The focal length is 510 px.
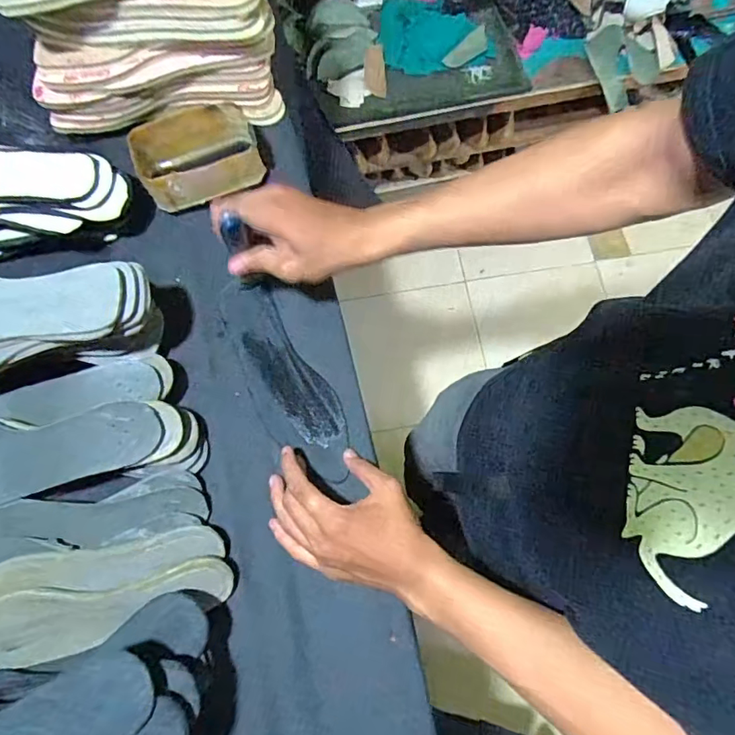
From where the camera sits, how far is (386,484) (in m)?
0.45

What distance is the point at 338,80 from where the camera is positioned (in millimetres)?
942

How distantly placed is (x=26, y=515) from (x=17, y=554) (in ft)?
0.11

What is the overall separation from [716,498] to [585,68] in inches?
40.48

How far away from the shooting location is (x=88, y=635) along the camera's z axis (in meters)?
0.45

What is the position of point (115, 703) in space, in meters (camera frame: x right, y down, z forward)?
(-0.171, 0.228, 0.343)

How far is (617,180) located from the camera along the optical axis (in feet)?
1.21

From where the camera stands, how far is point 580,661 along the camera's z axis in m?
0.35

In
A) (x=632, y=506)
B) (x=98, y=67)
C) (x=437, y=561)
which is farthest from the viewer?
(x=98, y=67)

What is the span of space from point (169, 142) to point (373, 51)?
0.56 m

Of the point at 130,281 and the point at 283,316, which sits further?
the point at 283,316

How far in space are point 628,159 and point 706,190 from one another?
0.06 m

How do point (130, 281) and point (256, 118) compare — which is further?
point (256, 118)

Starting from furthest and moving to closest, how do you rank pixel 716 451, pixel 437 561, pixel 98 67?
pixel 98 67
pixel 437 561
pixel 716 451

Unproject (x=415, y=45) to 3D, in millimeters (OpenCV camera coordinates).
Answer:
(90, -605, 950)

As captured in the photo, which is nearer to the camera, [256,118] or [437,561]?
[437,561]

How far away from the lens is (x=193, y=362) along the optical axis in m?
0.53

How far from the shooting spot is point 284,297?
1.775 feet

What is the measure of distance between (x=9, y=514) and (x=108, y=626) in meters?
0.13

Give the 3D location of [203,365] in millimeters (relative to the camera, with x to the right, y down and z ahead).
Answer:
(-171, -2, 528)

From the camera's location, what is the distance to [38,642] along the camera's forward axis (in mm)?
440

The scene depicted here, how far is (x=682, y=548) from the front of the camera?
238mm

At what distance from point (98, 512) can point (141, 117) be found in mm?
428
